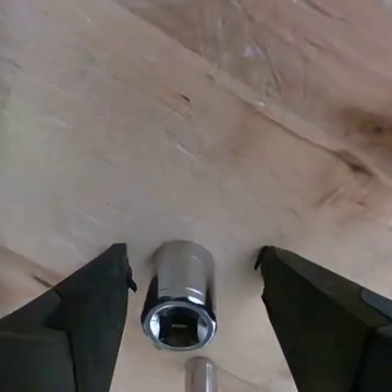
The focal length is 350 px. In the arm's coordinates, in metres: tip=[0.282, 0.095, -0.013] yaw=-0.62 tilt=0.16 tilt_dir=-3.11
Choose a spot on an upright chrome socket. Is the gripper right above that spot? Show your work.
Upright chrome socket: pixel (179, 296)
Where the gripper would land: (200, 256)
Offset right in the image ≈ -0.005 m
Offset up in the image ≈ 0.000 m
Image right, in the arm's axes = (cos(yaw), sin(yaw)) = (cos(-0.62), sin(-0.62)) = (0.814, -0.581)
Image up, in the arm's axes = (-sin(yaw), cos(yaw)) = (0.581, 0.814)
Move = offset right * image right + offset up * image up = -0.005 * (0.814, -0.581) + 0.000 * (0.581, 0.814) = (-0.004, 0.003) m
New position = tip + move = (0.282, 0.095) + (-0.004, 0.003) = (0.278, 0.098) m
Length of the move = sqrt((-0.004)^2 + 0.003^2) = 0.005 m
Lined up (within 0.02 m)? 0.005 < 0.02, so yes
